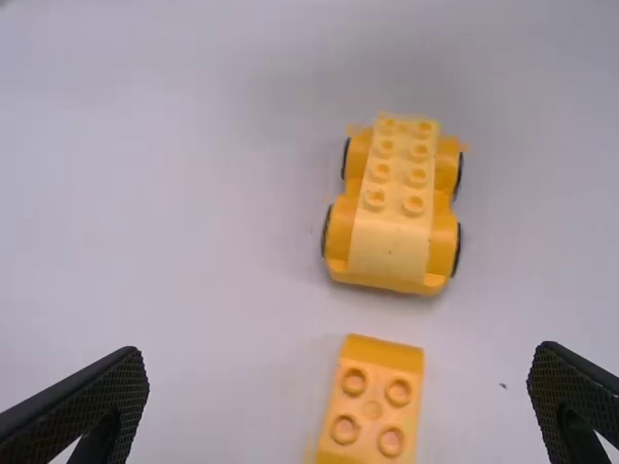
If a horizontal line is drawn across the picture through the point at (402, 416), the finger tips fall above it.
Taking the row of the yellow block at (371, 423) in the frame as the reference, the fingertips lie above it.
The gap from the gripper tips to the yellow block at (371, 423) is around 57 mm.
